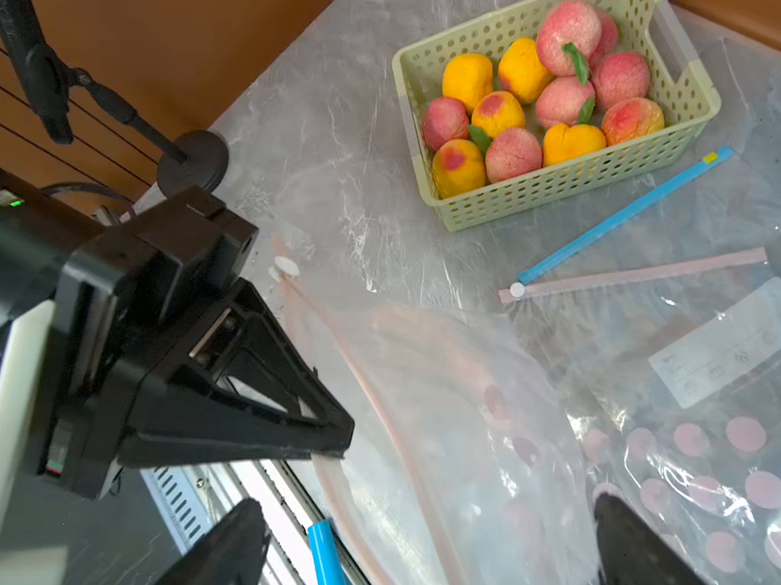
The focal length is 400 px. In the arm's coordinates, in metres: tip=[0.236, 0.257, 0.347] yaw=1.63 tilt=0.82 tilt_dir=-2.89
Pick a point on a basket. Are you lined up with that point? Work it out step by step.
Basket: at (560, 189)
Spot straight below the gripper: (498, 462)
Offset right in the picture: about 0.084 m
Offset up in the picture: about 0.264 m
Picture right, in the arm's axes = (cos(yaw), sin(yaw)) = (cos(1.63), sin(1.63)) = (-0.059, 0.998)
Picture up, in the arm's axes = (-sin(yaw), cos(yaw)) = (-0.998, -0.059)
Move = offset right * picture right + offset up * picture up = 0.084 * (-0.059, 0.998) + 0.264 * (-0.998, -0.059) = (-0.268, 0.068) m
Goal = tip + move = (0.236, 0.257) + (-0.268, 0.068) = (-0.032, 0.325) m
Distance to move = sqrt((-0.268)^2 + 0.068^2) = 0.276 m
Lined up (within 0.02 m)? 0.276 >= 0.02, so no
